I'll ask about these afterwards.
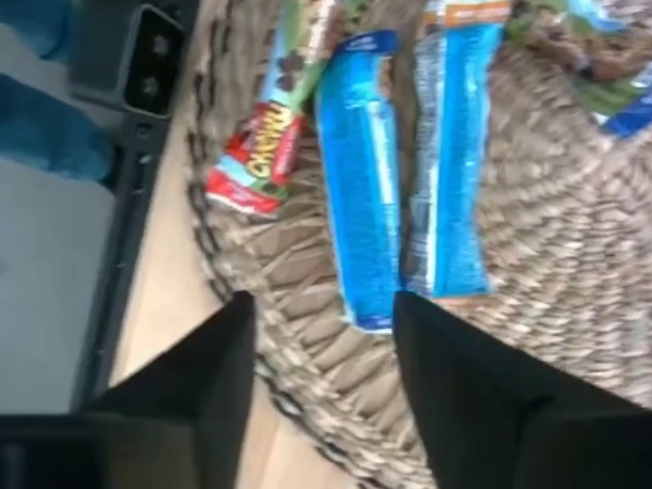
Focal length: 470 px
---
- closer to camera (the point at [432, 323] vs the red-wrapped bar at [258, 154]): The point at [432, 323].
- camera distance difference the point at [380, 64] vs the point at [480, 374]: 0.127 m.
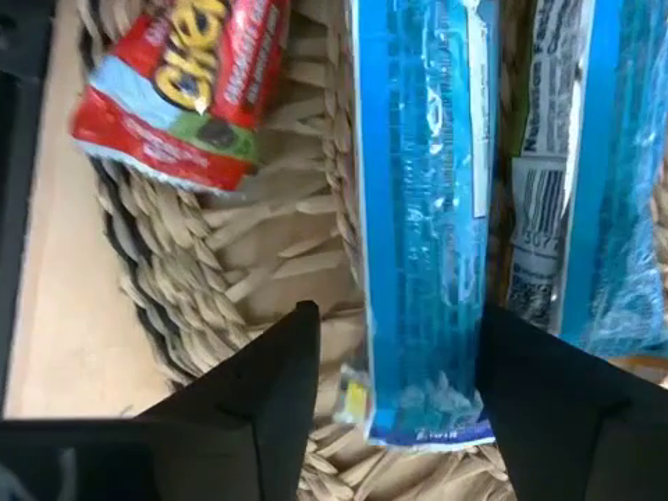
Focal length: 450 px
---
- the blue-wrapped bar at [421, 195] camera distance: 0.079 m.
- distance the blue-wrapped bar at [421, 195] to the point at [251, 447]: 0.048 m.
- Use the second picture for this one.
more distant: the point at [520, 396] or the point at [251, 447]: The point at [520, 396].
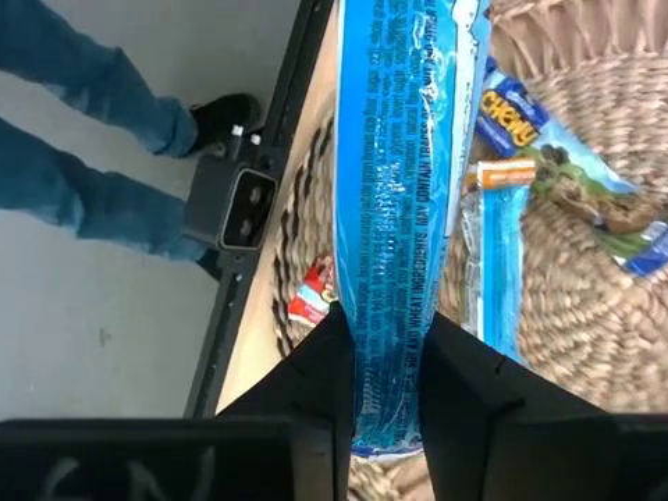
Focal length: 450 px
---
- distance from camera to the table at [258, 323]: 0.277 m.
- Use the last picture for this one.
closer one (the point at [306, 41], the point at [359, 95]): The point at [359, 95].
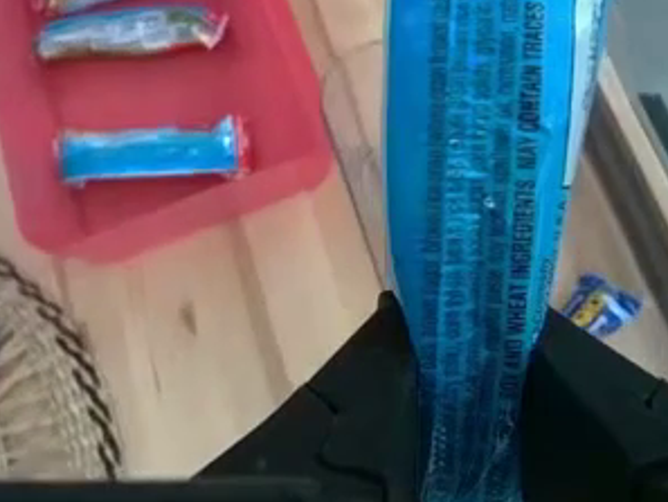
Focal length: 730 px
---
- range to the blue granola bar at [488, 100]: 0.077 m.
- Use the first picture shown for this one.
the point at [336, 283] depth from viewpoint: 0.232 m.
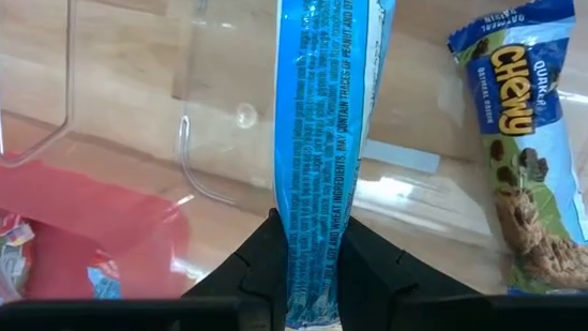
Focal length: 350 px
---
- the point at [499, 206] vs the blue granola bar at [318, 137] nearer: The blue granola bar at [318, 137].
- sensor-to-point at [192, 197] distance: 0.211 m.
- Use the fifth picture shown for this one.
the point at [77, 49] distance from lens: 0.211 m.
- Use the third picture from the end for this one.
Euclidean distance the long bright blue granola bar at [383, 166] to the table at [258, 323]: 0.212 m.
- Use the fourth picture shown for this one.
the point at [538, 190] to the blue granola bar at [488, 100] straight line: 0.011 m.
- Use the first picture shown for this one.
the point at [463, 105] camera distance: 0.194 m.
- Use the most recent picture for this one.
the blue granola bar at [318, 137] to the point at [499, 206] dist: 0.103 m.
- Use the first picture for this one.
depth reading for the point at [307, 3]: 0.193 m.
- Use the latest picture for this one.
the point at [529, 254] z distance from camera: 0.142 m.
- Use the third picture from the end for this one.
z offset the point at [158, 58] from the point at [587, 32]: 0.979 m.
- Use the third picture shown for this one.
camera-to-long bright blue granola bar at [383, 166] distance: 0.081 m.
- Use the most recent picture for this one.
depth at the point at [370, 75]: 0.083 m.
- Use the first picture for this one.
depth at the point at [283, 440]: 0.248 m.
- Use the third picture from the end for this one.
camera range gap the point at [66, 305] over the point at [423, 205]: 1.223 m.
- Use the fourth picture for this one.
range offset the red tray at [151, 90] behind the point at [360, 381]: 0.429 m.
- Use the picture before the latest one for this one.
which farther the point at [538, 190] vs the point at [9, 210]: The point at [9, 210].
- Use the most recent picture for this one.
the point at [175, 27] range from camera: 0.190 m.
